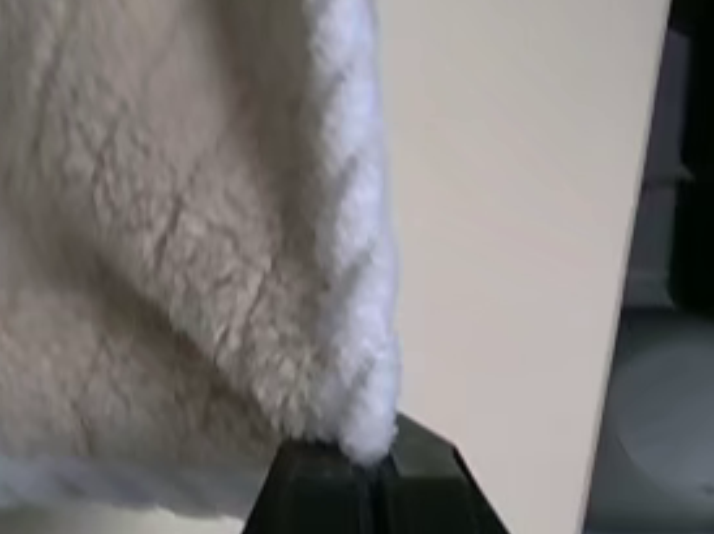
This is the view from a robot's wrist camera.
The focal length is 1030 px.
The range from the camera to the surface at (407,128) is 205 mm.
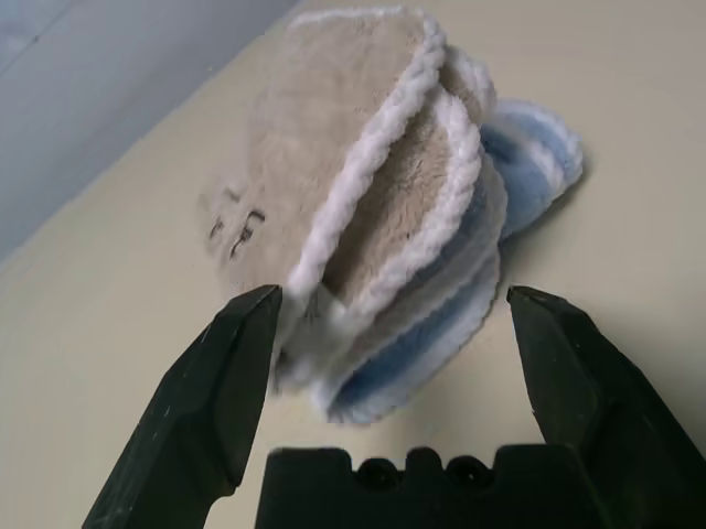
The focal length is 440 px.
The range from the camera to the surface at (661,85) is 205 mm.
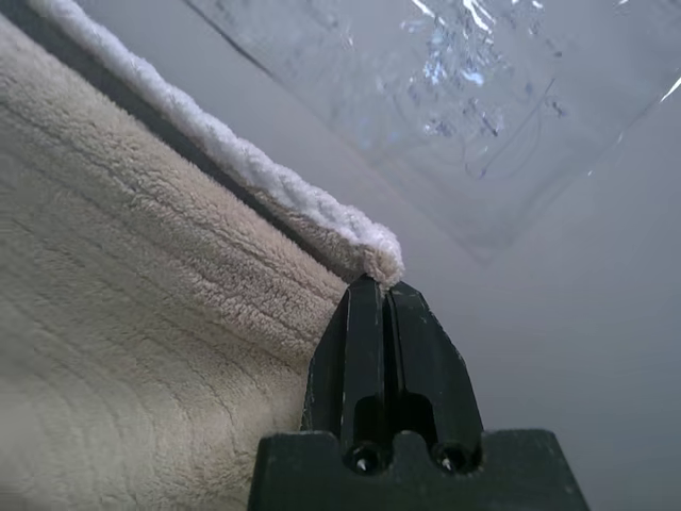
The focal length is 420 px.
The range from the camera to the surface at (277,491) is 58 mm.
